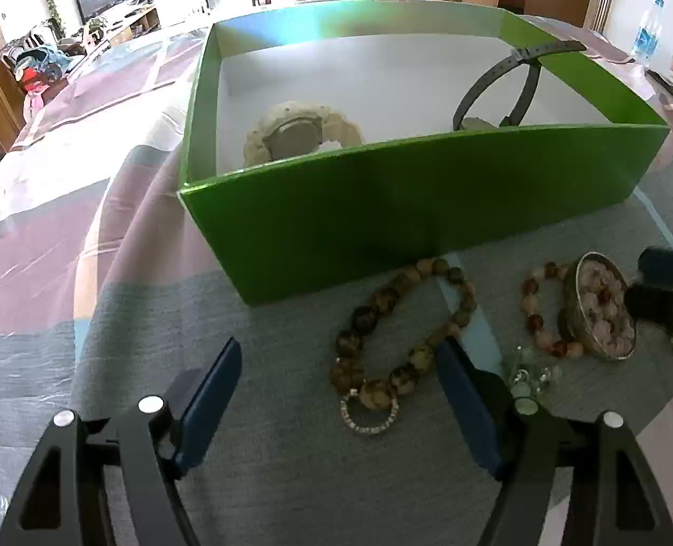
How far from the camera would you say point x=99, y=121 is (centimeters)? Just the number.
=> 25.2
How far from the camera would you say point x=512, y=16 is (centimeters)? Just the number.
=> 20.4
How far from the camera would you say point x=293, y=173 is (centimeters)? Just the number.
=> 8.5
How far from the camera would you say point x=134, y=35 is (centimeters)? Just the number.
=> 255.4
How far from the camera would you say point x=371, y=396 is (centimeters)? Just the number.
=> 11.7
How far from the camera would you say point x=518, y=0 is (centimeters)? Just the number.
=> 245.5
